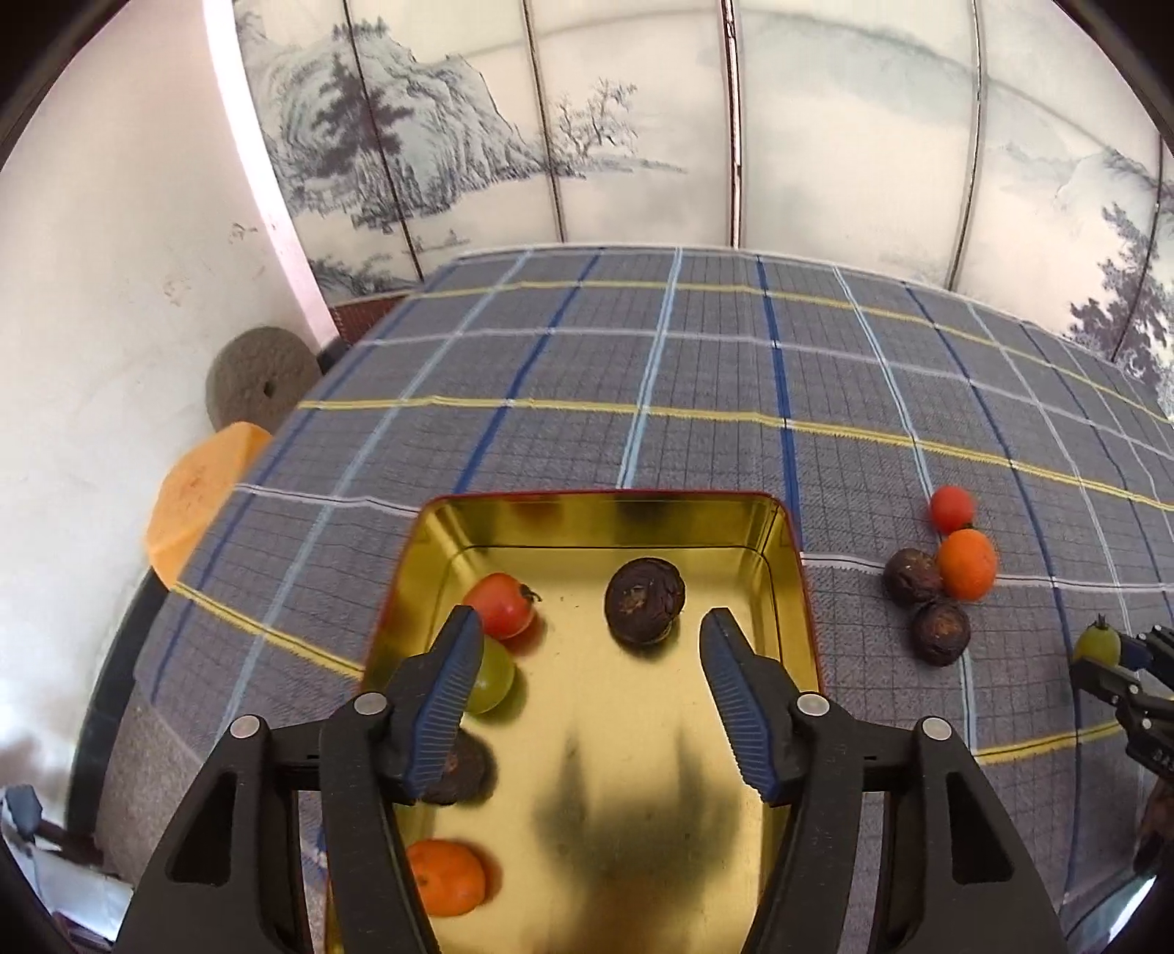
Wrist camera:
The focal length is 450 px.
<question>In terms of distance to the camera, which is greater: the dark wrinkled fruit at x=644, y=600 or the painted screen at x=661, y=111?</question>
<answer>painted screen</answer>
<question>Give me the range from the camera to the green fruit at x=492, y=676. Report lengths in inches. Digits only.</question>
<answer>7.3</answer>
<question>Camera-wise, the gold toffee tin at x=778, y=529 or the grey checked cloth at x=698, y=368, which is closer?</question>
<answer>gold toffee tin</answer>
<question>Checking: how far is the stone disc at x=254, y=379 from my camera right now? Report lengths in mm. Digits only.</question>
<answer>1201</answer>
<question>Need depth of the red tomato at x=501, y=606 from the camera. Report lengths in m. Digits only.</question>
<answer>0.206</answer>
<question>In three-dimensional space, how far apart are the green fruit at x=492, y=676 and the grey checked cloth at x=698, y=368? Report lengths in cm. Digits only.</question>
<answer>28.2</answer>
